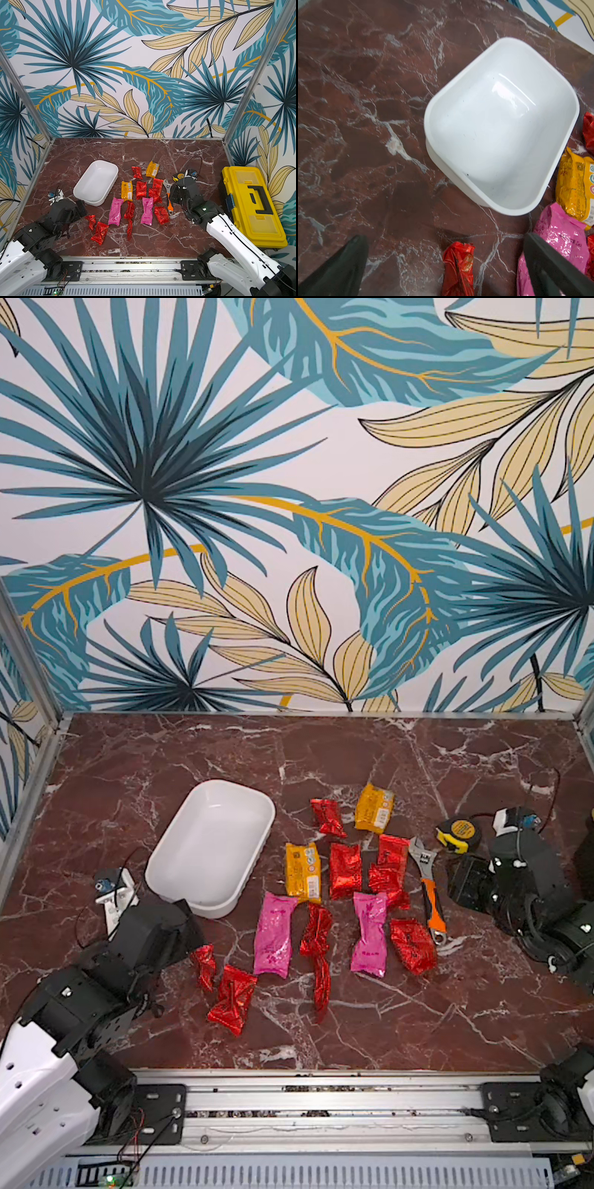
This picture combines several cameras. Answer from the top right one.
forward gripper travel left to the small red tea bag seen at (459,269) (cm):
4.0
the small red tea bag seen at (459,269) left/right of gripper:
right
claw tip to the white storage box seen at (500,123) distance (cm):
23.1
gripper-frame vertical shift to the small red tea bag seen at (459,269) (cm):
10.0 down
